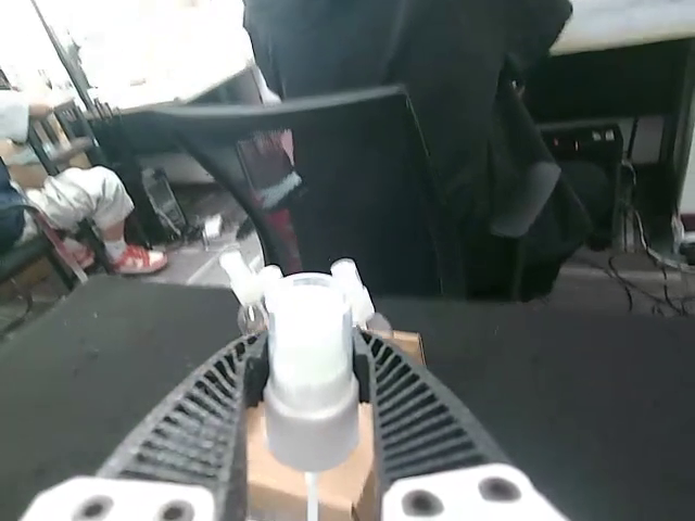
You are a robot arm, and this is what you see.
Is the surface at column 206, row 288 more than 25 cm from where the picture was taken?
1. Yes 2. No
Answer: 1
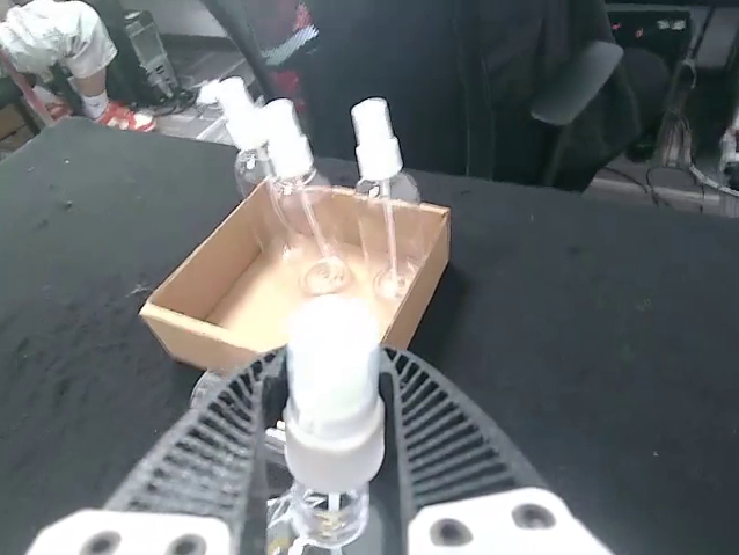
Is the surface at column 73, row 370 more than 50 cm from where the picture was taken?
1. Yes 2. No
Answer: 2
